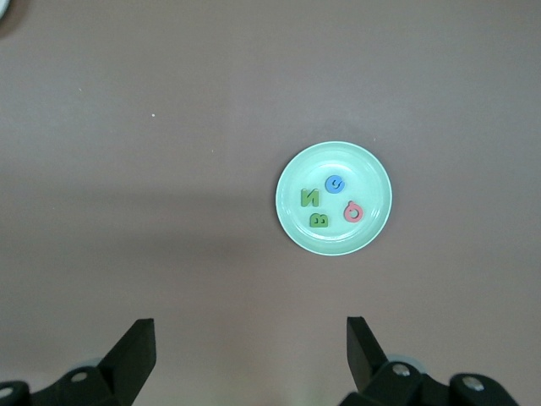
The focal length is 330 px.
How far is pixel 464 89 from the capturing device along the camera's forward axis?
550 millimetres

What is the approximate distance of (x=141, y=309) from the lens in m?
0.630

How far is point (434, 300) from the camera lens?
2.005 ft

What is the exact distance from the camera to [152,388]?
2.155ft

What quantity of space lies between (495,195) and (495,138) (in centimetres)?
10.1

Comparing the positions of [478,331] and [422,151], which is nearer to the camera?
[422,151]

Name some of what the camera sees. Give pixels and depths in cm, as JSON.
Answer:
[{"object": "mint plate", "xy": [338, 240], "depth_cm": 58.7}]

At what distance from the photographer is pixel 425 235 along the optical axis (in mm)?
592

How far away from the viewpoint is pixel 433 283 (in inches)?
23.87

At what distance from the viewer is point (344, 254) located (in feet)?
1.884

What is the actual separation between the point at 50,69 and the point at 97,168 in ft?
0.608

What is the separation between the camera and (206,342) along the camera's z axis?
25.09 inches

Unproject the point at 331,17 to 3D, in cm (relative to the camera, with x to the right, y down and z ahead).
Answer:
(9.8, -31.0, 53.8)

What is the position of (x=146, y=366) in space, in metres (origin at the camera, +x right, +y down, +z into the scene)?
(-0.054, 0.070, 0.139)

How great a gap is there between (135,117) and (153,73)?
0.083 metres

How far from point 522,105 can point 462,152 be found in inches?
4.88

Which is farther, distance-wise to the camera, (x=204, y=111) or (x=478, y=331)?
(x=478, y=331)

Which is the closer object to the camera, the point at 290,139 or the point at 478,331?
the point at 290,139
